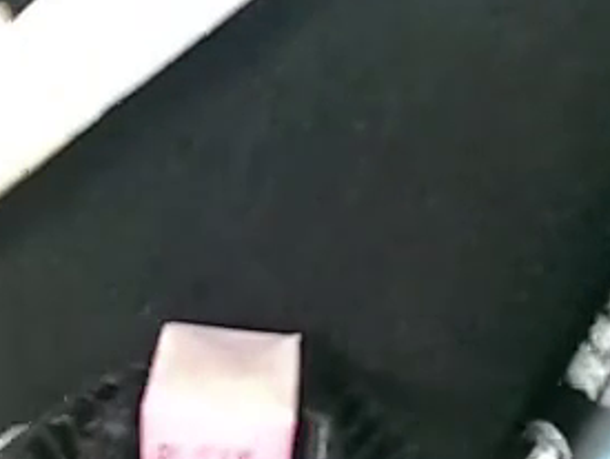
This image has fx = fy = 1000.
Tell me the distance between the white pen @ 103,60 and the spot at 25,333. [mm]

Approximately 40 millimeters.

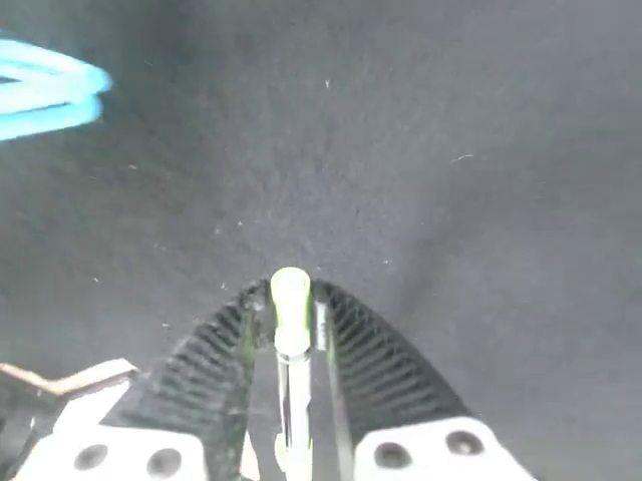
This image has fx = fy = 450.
Tell me the distance between the pen @ 291,331 and the spot at 153,98. [mm]

Approximately 105 millimeters.

